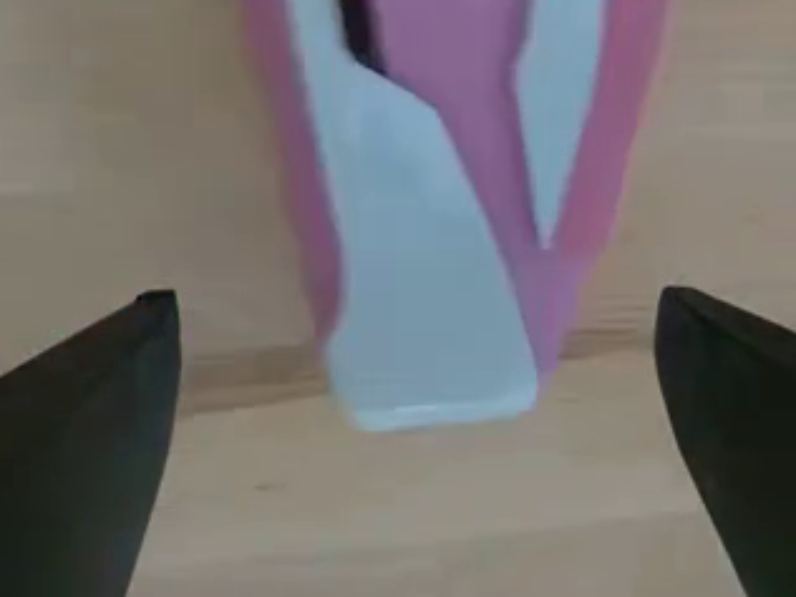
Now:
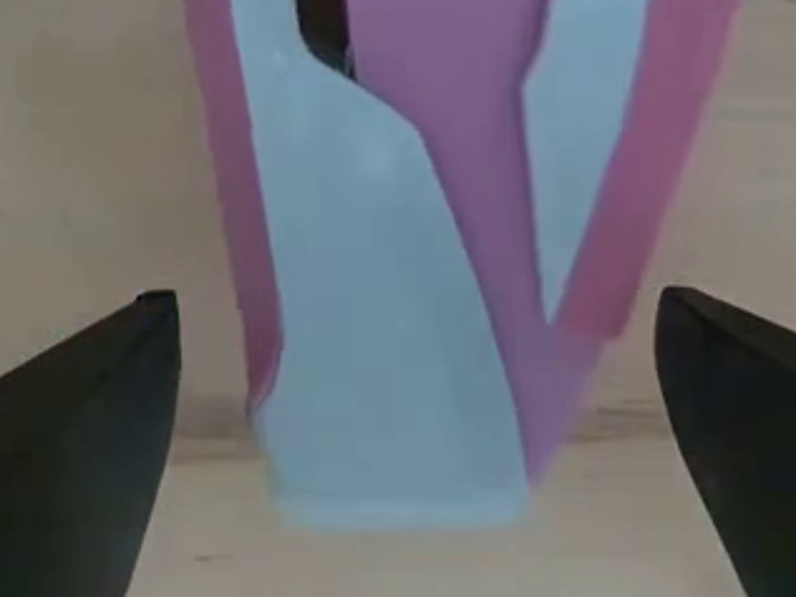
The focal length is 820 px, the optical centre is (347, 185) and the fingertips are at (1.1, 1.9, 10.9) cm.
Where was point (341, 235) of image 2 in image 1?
[384, 198]
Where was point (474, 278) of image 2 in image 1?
[486, 223]
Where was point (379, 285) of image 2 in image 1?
[415, 234]
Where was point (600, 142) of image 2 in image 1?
[576, 111]
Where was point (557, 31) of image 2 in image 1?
[539, 26]
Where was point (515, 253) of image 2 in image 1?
[515, 200]
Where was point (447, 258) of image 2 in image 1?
[464, 210]
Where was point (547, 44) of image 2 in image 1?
[532, 36]
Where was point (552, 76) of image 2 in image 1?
[536, 62]
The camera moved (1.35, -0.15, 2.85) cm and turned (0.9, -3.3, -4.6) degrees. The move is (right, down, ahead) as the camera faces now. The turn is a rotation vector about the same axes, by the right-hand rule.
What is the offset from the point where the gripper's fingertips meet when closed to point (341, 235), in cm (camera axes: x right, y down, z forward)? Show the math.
In image 1: (384, 198)
Lens distortion: small
With the camera's turn undone = (384, 198) rotated by (-0.9, 3.3, 4.6) degrees = (430, 216)
Shift in x = 430 − 341 = 89 px
Pixels from centre = 430 − 347 = 83 px
Depth = (focal length × move right − pixels from centre × move ahead) / shift = (820 × 1.35 − 83 × 2.85) / 89 = (1107 − 236.55) / 89 = 870.45 / 89 = 9.8 cm
Right of the camera = (x − centre x) × depth / focal length = (341 − 347) × 9.8 / 820 = -0.1 cm
Down from the camera = (y − centre y) × depth / focal length = (235 − 185) × 9.8 / 820 = 0.6 cm
From the fingertips = (right, down, depth) − fingertips = (-0.1, 0.6, 9.8) − (1.1, 1.9, 10.9) = (-1.2, -1.3, -1.1) cm
Would the fingertips close on that exact spot? maybe
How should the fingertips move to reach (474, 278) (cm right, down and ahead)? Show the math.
In image 1: (486, 223)
Lens distortion: small
With the camera's turn undone = (486, 223) rotated by (-0.9, 3.3, 4.6) degrees = (531, 249)
Shift in x = 531 − 474 = 57 px
Pixels from centre = 531 − 347 = 184 px
Depth = (focal length × move right − pixels from centre × move ahead) / shift = (820 × 1.35 − 184 × 2.85) / 57 = (1107 − 524.4) / 57 = 582.6 / 57 = 10.2 cm
Right of the camera = (x − centre x) × depth / focal length = (474 − 347) × 10.2 / 820 = 1.6 cm
Down from the camera = (y − centre y) × depth / focal length = (278 − 185) × 10.2 / 820 = 1.2 cm
From the fingertips = (right, down, depth) − fingertips = (1.6, 1.2, 10.2) − (1.1, 1.9, 10.9) = (0.5, -0.7, -0.7) cm
Would the fingertips close on that exact spot? yes
